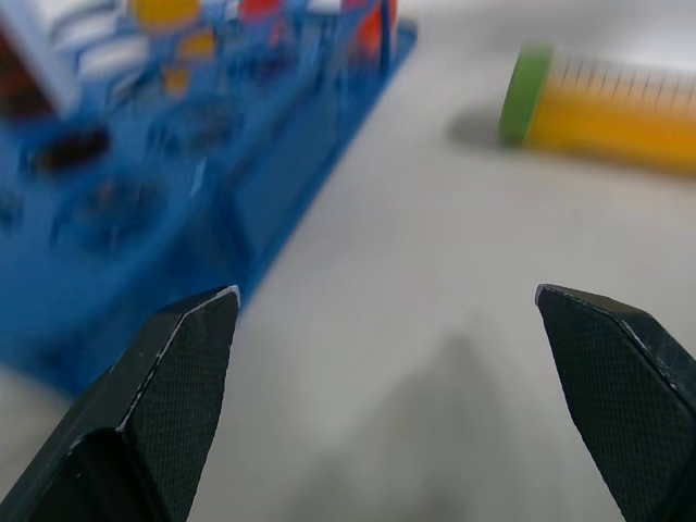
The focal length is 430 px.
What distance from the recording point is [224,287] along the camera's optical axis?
99mm

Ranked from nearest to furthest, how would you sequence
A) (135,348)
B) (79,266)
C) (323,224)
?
(135,348) → (79,266) → (323,224)

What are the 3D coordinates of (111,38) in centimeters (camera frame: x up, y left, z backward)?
(8.7, 9.1, -16.5)

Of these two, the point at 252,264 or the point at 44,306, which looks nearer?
the point at 44,306

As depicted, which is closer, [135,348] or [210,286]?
[135,348]

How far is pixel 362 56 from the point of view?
188 millimetres

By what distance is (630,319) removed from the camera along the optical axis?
7.2 cm

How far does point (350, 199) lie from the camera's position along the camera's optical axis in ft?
0.525

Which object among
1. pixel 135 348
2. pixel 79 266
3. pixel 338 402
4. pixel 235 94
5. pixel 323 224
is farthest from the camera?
pixel 323 224

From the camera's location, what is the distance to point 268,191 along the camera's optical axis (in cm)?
12.9

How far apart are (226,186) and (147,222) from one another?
2.1 cm

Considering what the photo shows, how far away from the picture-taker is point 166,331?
70 mm

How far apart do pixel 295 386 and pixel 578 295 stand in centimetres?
7.1

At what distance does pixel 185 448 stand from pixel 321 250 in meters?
0.084

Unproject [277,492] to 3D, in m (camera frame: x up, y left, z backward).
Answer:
(-0.052, 0.016, -0.096)

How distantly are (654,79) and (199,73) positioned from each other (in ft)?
0.509

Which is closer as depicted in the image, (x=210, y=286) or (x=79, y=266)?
(x=79, y=266)

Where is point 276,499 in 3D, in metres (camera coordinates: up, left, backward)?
(-0.053, 0.016, -0.095)

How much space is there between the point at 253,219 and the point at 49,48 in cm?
7.8

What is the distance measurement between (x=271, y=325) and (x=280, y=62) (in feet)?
0.281

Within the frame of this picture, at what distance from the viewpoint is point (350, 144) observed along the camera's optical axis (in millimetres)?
181

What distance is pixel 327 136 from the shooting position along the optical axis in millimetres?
160

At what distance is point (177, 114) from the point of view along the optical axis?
0.125 m
